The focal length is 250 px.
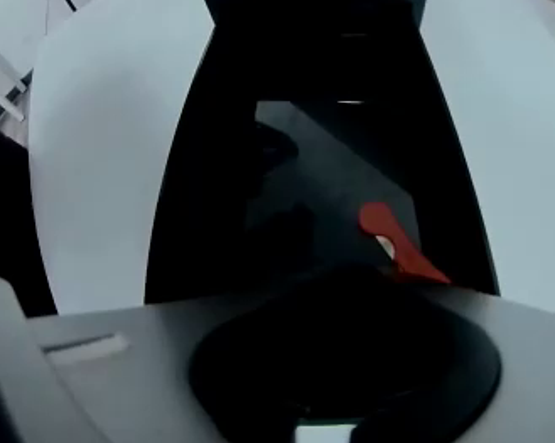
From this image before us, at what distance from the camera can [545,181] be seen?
0.355 ft

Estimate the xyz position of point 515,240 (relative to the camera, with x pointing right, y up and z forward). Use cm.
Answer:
(13.4, -2.1, 11.1)

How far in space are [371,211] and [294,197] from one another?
4.8cm

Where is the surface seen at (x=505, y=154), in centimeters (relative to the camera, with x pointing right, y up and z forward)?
(14.9, 3.6, 12.1)

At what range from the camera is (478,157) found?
12.7cm

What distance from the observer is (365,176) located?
0.147 m

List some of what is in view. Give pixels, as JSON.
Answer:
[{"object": "black box", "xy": [174, 174]}, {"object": "utility knife", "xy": [393, 240]}]

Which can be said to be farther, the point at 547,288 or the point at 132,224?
the point at 132,224

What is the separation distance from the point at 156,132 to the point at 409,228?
0.194 m

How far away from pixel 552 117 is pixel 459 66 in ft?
0.298

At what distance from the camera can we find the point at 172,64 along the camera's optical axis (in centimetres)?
21.4

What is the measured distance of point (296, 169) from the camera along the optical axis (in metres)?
0.159

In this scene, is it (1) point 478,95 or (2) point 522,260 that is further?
(1) point 478,95

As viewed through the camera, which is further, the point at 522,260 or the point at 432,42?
the point at 432,42

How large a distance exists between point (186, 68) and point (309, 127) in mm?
139

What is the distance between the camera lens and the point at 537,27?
0.401 ft

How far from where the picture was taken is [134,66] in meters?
0.228

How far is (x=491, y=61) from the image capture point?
135 mm
